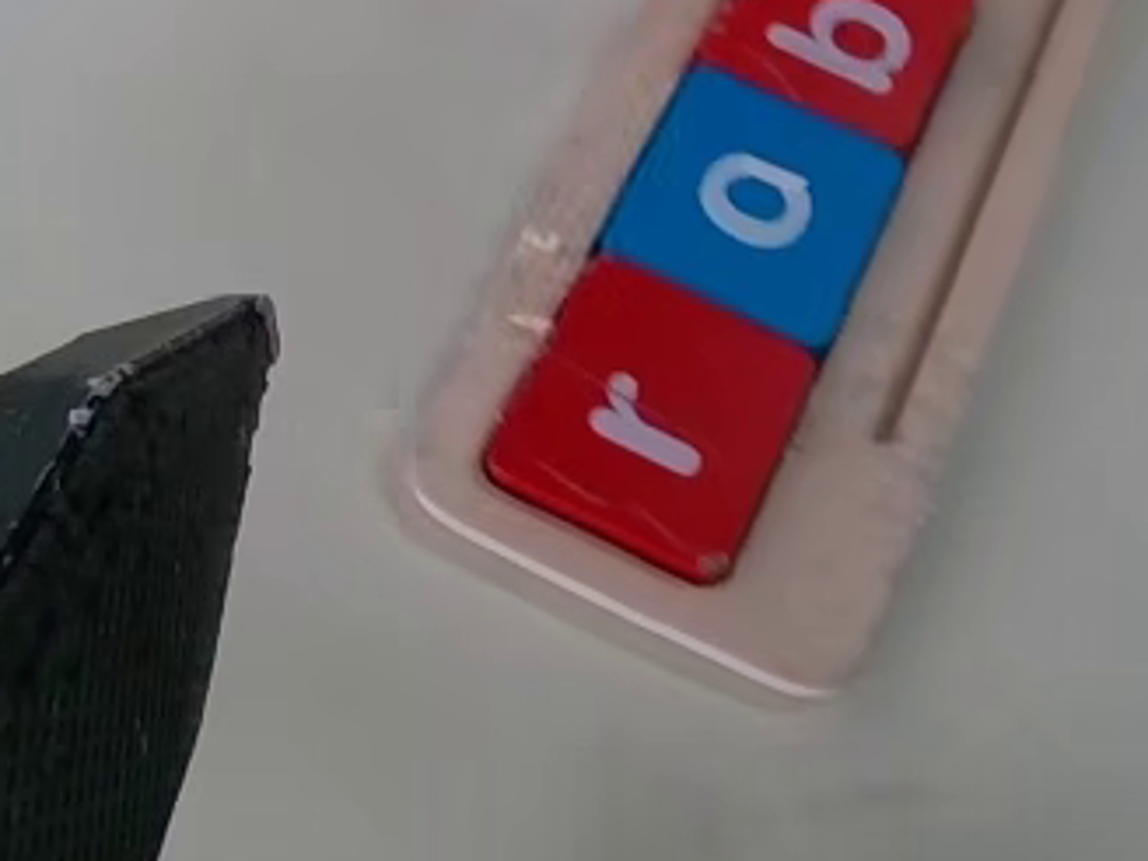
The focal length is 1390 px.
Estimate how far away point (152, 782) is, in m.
0.078
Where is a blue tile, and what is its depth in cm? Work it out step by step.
Pixel: (750, 204)
Edge pixels: (644, 148), (871, 258)
Apparent span = √((871 − 644)² + (258 − 148)²) = 252 px
Real span ≈ 3.1 cm
Depth = focal length × real span ÷ apparent span = 1390 × 3.1 ÷ 252 = 17.1 cm
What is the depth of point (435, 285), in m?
0.172
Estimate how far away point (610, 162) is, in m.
0.178
